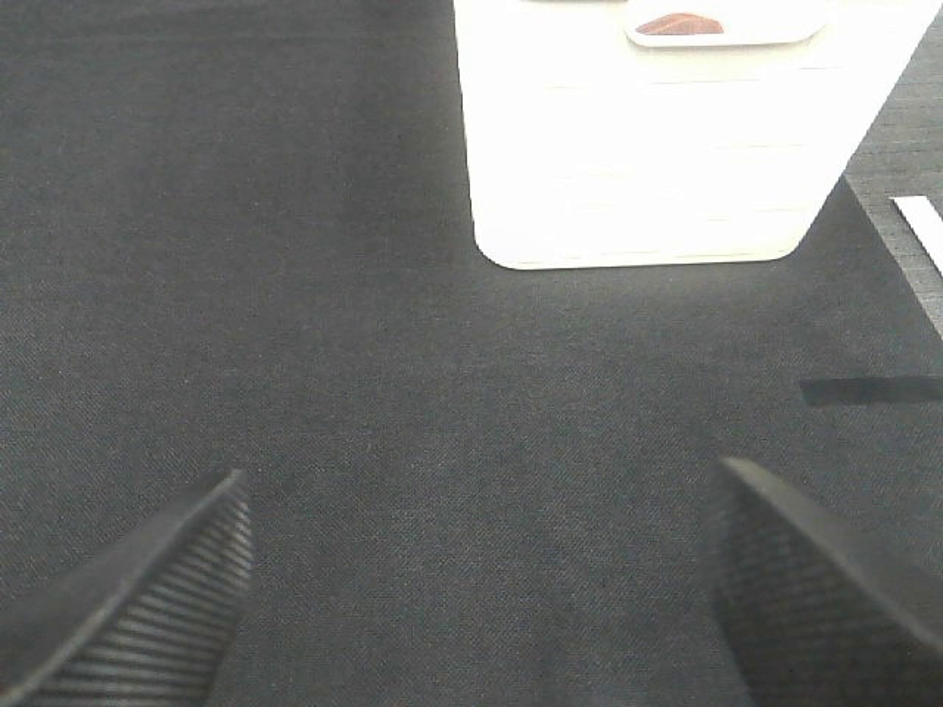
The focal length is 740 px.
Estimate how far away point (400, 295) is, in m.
0.472
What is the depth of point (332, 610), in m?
0.348
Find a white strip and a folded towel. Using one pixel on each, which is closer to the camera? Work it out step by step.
White strip: at (927, 226), depth ≈ 52.3 cm
Folded towel: at (677, 22), depth ≈ 33.4 cm
Compare the depths: 33.4 < 52.3
Answer: folded towel
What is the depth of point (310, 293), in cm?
47.1
